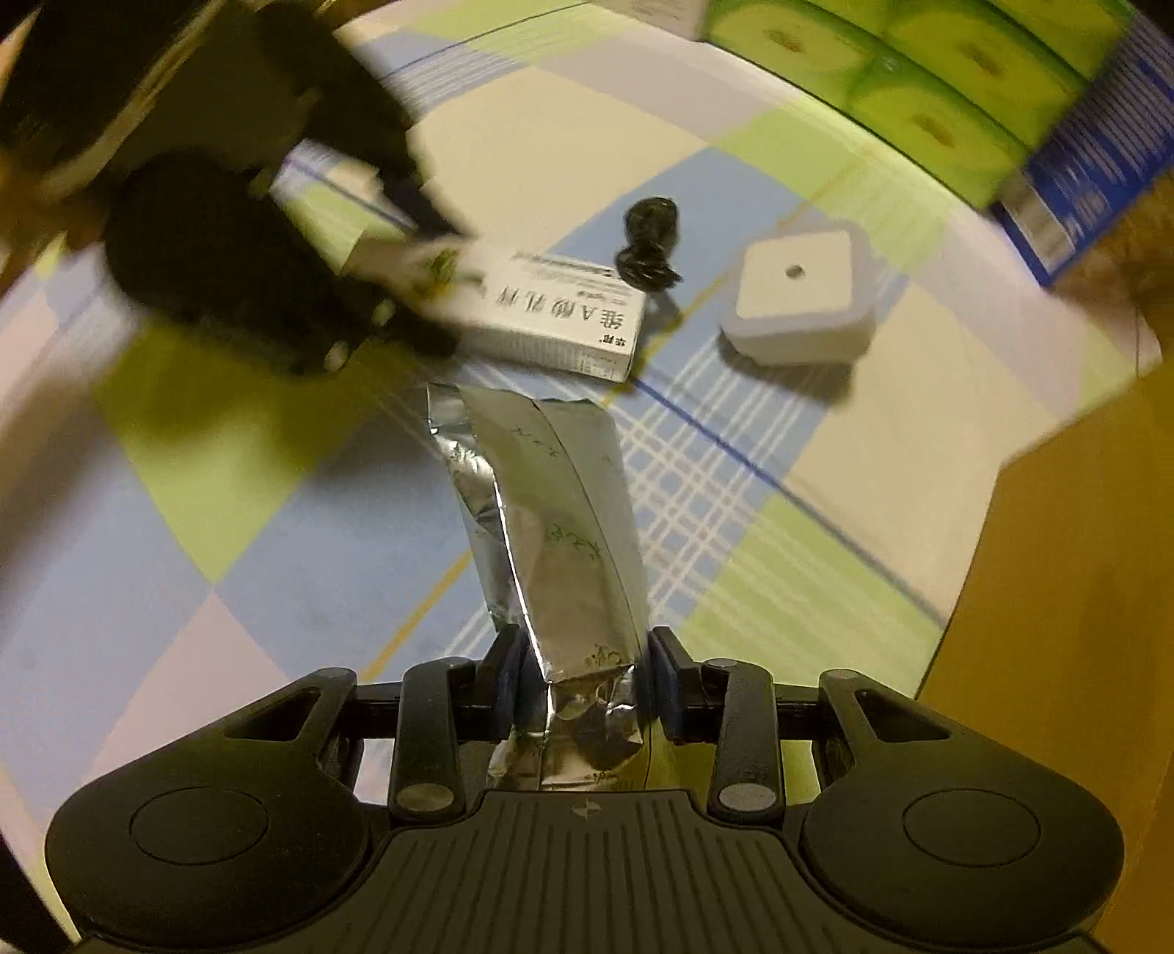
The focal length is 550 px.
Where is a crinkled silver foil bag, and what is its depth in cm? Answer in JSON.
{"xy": [536, 472], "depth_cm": 12.4}
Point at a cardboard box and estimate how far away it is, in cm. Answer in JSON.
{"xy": [1029, 671], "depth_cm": 12.4}
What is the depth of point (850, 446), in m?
0.211
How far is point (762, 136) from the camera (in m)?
0.276
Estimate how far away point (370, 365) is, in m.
0.197
